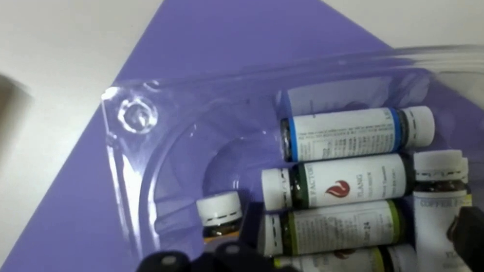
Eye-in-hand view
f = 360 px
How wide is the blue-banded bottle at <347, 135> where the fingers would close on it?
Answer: approx. 2.4 centimeters
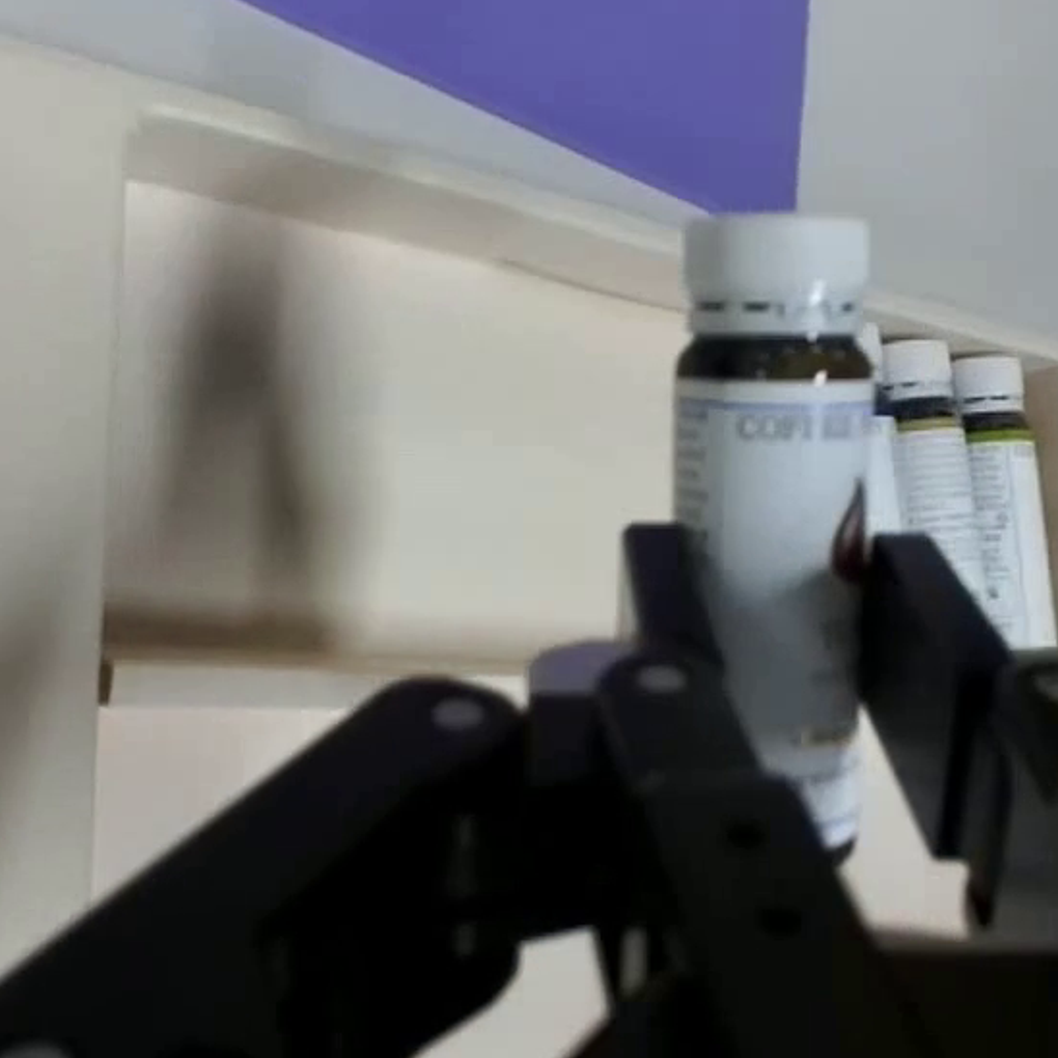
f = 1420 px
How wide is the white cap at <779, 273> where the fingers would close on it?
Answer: approx. 1.4 centimeters
